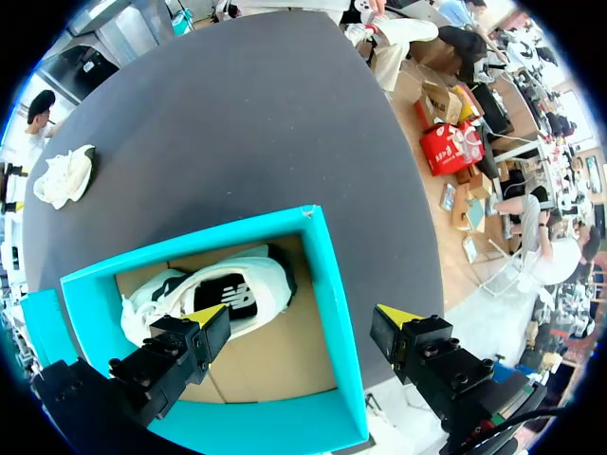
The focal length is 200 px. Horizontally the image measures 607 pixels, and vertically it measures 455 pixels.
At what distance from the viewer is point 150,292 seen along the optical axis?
20.3 cm

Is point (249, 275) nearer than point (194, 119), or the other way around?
point (249, 275)

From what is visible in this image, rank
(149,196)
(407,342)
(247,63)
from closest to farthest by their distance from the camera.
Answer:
(407,342)
(149,196)
(247,63)

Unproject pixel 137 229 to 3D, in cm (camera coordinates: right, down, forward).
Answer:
(-28.2, -0.3, 26.0)

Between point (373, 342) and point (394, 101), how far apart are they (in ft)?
5.01

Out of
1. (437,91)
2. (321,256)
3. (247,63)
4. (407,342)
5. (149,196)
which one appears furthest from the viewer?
(437,91)

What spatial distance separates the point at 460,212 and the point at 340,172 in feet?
4.19

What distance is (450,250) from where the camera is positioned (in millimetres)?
1130

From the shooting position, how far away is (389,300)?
0.962ft

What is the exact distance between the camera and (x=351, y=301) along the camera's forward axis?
0.29m

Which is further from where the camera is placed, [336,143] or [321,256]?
[336,143]

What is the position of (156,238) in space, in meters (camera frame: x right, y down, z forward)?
(-0.237, 0.011, 0.263)

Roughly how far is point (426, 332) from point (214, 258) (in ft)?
0.89

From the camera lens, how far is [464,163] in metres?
0.86

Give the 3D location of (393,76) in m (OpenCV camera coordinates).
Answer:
(0.557, -0.953, 0.857)

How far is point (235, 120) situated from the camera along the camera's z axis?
0.28m

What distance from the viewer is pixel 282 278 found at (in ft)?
0.64

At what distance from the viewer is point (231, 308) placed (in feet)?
0.73

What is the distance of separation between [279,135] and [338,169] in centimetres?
10.8

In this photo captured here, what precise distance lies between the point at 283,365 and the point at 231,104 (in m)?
0.45

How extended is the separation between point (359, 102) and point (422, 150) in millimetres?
1159

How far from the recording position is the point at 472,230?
1.00 metres

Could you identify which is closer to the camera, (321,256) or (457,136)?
(321,256)
